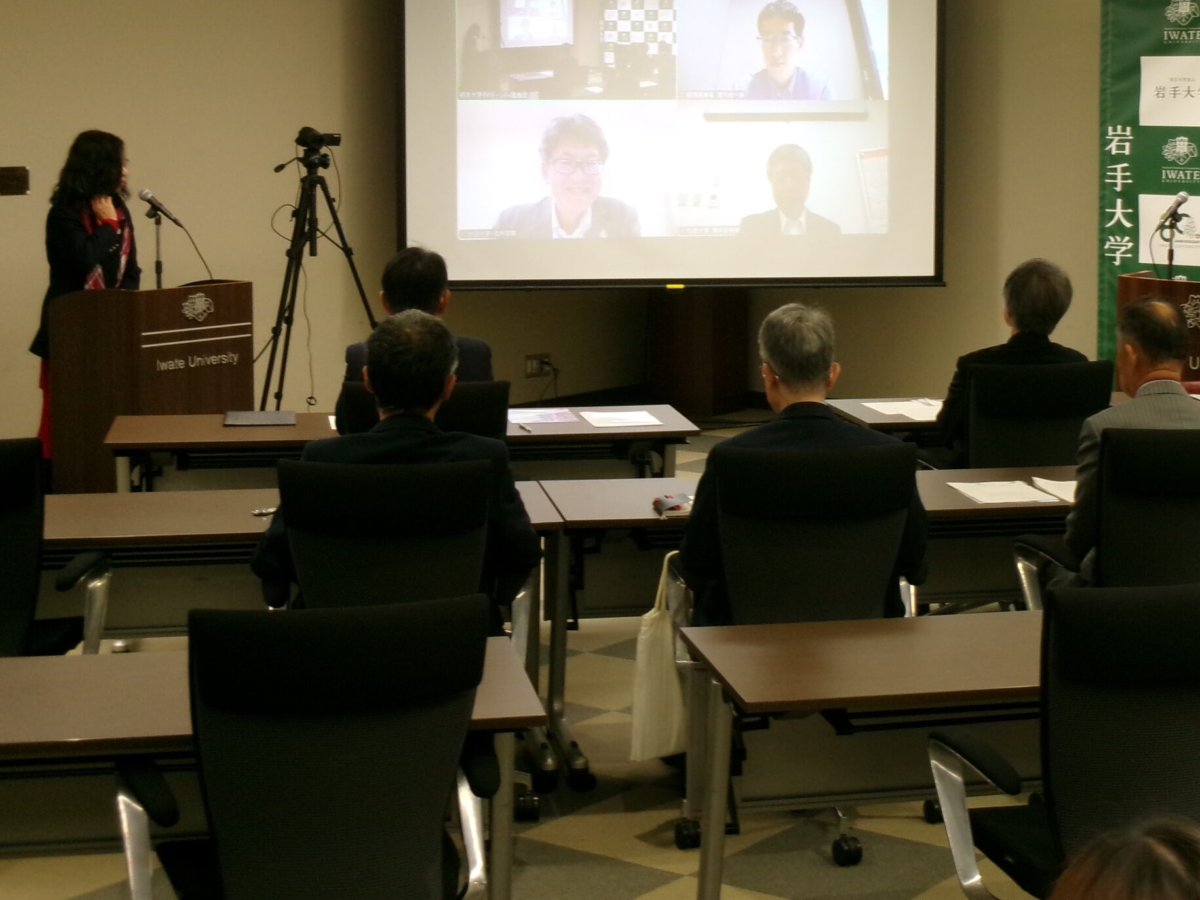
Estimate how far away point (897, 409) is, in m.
8.574
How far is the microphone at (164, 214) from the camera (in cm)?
889.9
